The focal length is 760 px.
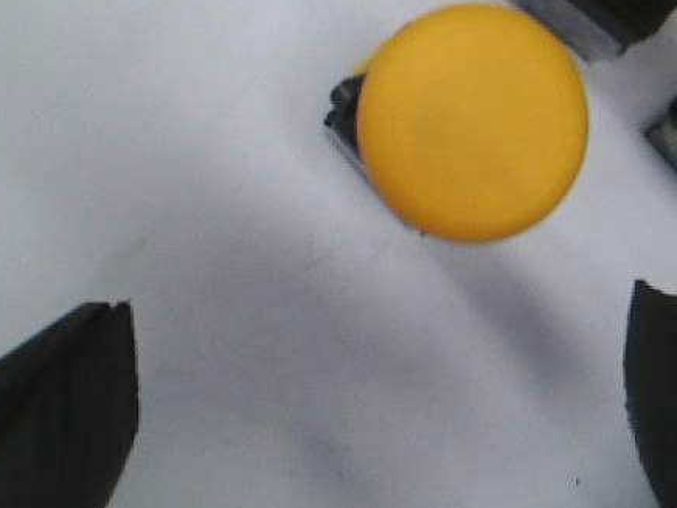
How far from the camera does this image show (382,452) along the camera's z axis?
0.660 feet

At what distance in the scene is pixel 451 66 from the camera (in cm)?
11.9

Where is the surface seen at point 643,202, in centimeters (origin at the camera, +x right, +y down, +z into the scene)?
(8.1, -1.4, 20.0)

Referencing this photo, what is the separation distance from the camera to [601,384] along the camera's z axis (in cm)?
20.3

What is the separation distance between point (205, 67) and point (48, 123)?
1.57 inches

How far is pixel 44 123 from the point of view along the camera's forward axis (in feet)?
0.617

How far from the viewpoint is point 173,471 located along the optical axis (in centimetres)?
19.8

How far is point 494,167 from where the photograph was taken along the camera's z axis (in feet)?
0.394

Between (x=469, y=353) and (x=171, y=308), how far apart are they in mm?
77

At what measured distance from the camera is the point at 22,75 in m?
0.187

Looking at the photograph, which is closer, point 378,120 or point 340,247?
point 378,120

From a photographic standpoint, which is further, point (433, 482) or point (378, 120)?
point (433, 482)

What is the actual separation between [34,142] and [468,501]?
5.56 inches

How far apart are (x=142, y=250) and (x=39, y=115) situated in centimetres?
4.1

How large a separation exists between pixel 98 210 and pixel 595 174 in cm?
12.8

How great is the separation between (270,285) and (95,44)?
73 millimetres

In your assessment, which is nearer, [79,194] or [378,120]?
[378,120]

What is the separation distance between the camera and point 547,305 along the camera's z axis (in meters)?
0.200

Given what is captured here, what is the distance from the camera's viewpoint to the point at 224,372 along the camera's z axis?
0.197 meters

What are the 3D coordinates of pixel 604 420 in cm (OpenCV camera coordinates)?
(7.0, 4.4, 20.4)

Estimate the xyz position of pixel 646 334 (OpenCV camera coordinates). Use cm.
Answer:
(4.4, 1.1, 10.9)
